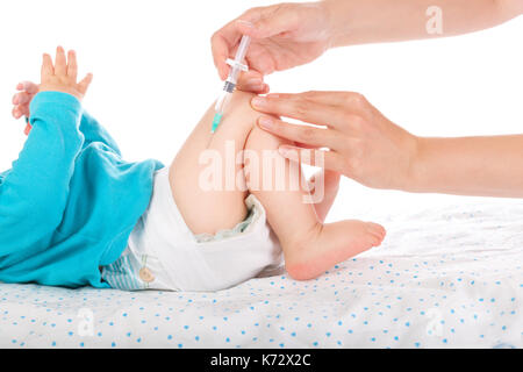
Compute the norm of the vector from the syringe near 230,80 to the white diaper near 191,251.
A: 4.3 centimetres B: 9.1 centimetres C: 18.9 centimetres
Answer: C: 18.9 centimetres
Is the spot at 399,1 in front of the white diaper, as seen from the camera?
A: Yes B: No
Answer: B: No
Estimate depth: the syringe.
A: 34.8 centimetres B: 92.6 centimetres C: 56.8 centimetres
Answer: B: 92.6 centimetres
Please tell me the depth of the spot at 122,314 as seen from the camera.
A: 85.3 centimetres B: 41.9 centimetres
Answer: A: 85.3 centimetres
